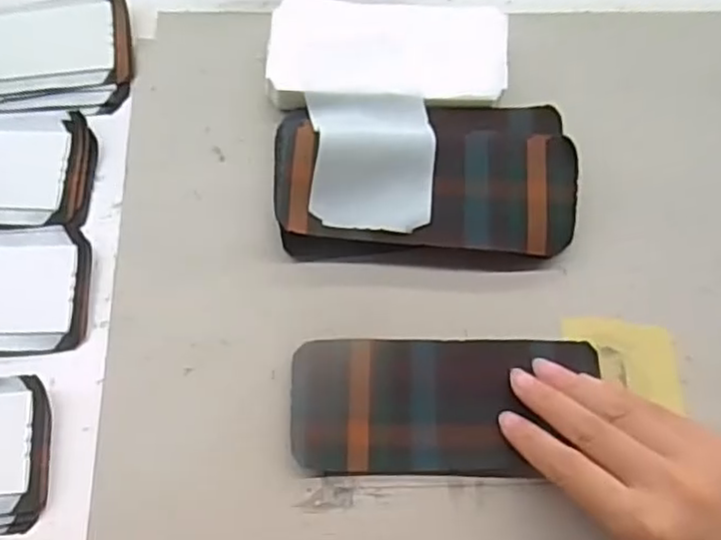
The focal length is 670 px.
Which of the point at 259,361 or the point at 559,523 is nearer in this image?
the point at 559,523

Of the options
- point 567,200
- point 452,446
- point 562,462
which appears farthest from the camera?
point 567,200

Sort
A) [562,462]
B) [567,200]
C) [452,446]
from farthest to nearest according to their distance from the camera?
[567,200] → [452,446] → [562,462]

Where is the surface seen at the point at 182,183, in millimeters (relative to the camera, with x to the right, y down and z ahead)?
(-111, -54, 412)

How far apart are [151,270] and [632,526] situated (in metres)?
0.283

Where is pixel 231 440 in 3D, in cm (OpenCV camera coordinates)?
(-7.0, 9.2, 35.4)

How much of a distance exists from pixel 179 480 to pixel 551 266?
24.0cm

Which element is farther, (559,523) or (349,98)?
(349,98)

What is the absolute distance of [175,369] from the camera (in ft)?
1.204

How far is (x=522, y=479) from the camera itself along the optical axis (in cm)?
34.3

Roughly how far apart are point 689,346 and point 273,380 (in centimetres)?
23.3

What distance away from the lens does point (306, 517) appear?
13.30 inches

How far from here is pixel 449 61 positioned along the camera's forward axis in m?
0.422

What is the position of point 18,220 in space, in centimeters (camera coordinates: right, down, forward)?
(-20.4, -3.0, 39.3)

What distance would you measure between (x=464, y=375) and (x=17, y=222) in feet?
0.909

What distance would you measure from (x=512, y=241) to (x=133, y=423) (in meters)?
0.234

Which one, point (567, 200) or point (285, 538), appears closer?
point (285, 538)

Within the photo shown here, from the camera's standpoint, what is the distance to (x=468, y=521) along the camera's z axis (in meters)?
0.342

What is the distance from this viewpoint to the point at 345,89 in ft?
1.363

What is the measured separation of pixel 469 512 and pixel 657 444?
0.099m

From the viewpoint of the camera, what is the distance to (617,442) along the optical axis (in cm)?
31.2

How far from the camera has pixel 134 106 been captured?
43.0 centimetres

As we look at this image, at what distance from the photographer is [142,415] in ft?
1.171
